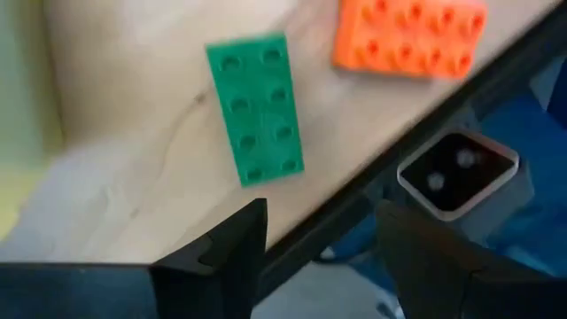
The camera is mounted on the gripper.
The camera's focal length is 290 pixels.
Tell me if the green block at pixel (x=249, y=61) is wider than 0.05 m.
no
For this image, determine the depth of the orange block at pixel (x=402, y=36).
0.122 m
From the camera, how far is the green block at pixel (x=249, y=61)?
0.114 m
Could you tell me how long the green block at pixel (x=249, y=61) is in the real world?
0.063 m
